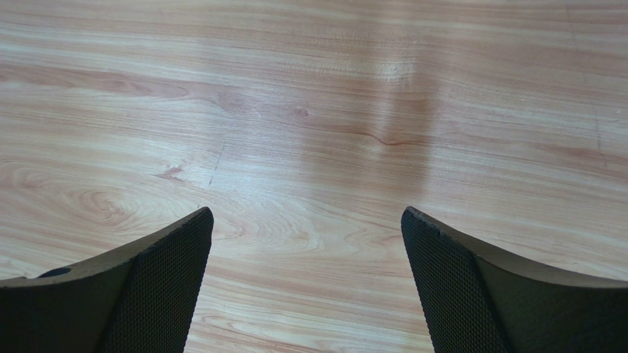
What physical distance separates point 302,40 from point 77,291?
7.01 inches

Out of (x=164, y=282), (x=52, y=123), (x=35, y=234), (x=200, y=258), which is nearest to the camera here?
(x=164, y=282)

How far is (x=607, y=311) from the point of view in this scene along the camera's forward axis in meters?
0.049

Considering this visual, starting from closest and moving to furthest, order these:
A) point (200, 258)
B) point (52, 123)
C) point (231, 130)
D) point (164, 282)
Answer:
point (164, 282), point (200, 258), point (231, 130), point (52, 123)

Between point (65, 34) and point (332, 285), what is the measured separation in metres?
0.269

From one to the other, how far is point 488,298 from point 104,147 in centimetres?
26.9

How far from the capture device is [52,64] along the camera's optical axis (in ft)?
0.762

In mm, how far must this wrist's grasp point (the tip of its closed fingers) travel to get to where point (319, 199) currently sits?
76

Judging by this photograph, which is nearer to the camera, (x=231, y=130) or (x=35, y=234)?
(x=231, y=130)

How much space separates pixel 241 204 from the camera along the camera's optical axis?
237 millimetres

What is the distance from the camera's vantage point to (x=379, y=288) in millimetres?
236

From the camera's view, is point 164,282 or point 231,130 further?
point 231,130

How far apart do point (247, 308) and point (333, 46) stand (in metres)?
0.212

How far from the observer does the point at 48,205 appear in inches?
10.58

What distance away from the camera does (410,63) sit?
191mm

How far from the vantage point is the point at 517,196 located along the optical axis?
0.201m

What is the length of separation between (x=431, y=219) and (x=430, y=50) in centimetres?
11.4

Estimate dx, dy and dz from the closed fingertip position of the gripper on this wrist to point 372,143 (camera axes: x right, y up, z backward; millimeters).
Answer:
(42, 38, -59)

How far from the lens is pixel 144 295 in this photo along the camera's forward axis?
9.0 cm

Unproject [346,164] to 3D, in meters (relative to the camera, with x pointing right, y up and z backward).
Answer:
(0.024, 0.007, -0.215)

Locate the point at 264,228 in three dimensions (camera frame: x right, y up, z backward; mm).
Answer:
(-34, -40, -239)

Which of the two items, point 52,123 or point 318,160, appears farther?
point 52,123

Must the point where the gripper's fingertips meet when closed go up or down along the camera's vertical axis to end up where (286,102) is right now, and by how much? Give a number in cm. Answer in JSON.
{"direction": "up", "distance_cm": 6.6}

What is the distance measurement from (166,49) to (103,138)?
0.089 meters

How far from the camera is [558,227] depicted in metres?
0.202

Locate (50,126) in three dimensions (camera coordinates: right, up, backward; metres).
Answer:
(-0.205, 0.039, -0.247)

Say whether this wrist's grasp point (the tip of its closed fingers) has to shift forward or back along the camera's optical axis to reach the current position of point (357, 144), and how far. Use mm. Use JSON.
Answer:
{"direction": "forward", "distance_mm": 61}
